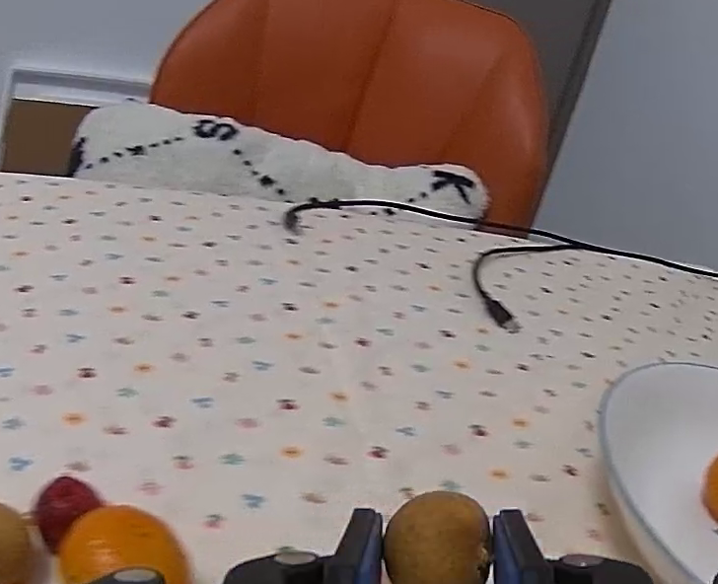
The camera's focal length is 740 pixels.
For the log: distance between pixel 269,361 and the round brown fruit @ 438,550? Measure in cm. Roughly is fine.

21 cm.

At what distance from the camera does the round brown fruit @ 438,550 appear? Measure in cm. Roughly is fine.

14 cm.

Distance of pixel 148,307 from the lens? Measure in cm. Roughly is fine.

36 cm.

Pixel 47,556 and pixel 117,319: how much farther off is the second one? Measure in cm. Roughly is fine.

13 cm.

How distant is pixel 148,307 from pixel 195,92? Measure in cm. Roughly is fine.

55 cm.

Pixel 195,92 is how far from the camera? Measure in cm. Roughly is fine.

84 cm.

